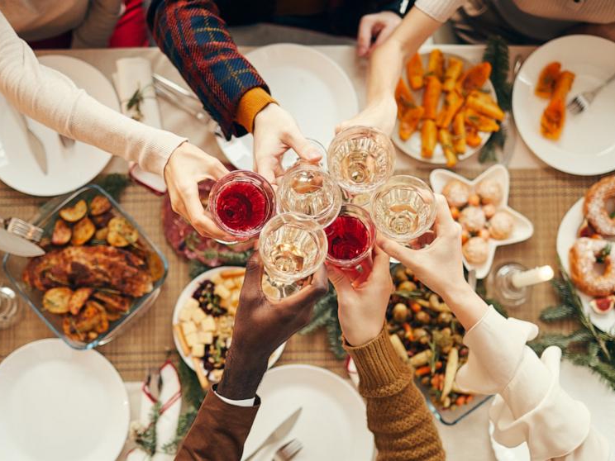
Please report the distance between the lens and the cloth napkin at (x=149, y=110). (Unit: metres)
1.131 metres or so.

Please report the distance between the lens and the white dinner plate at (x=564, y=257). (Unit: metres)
1.152 metres or so.

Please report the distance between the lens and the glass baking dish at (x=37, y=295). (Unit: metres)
1.090 metres or so.

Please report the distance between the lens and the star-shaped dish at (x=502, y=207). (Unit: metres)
1.140 metres or so.

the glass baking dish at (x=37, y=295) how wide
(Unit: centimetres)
Just about 23.9 centimetres.

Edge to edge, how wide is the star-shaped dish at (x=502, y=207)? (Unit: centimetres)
It measures about 17.8 centimetres.

